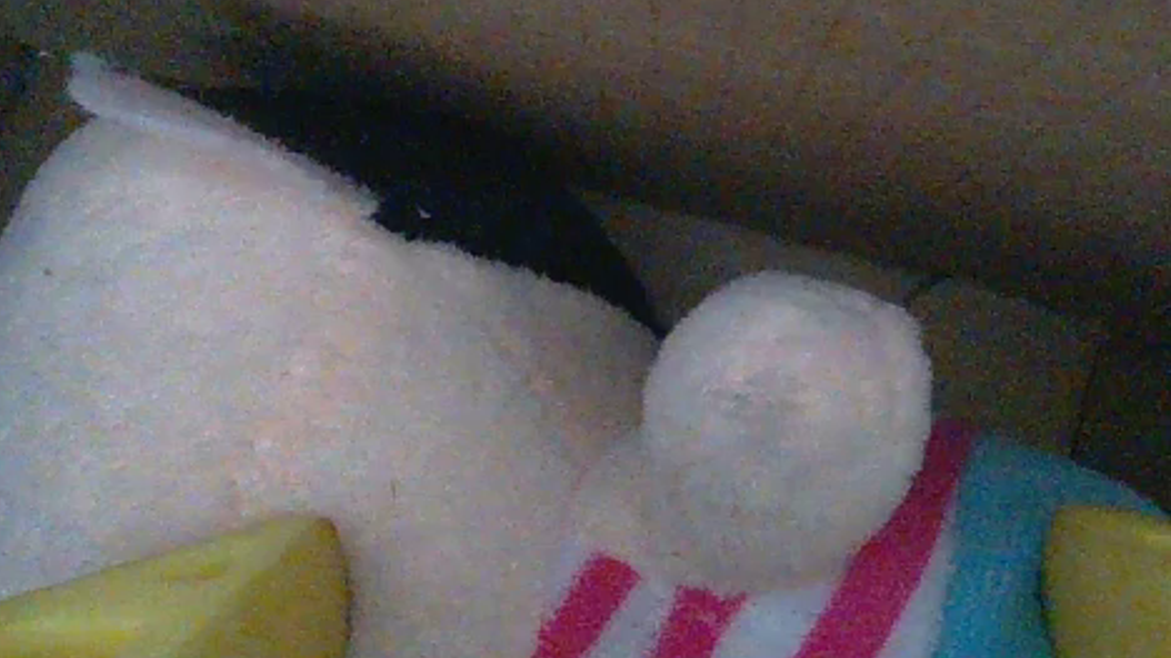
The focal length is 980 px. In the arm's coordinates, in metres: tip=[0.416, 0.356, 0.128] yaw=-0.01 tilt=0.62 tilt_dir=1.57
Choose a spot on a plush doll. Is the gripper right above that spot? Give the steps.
Plush doll: at (706, 559)
Spot straight below the gripper: (695, 561)
Gap right in the picture ≈ 0.001 m
Gap up in the picture ≈ 0.001 m
Picture right, in the arm's axes = (cos(yaw), sin(yaw)) = (cos(-0.01), sin(-0.01)) = (1.000, -0.010)
Picture up, in the arm's axes = (-sin(yaw), cos(yaw)) = (0.010, 1.000)
Move = gap right · picture right + gap up · picture up = 0.001 · (1.000, -0.010) + 0.001 · (0.010, 1.000) = (0.001, 0.001) m
Target = tip + move = (0.416, 0.356) + (0.001, 0.001) = (0.417, 0.357) m
Distance to move = √(0.001² + 0.001²) = 0.001 m
Lined up (within 0.02 m)? 0.001 < 0.02, so yes
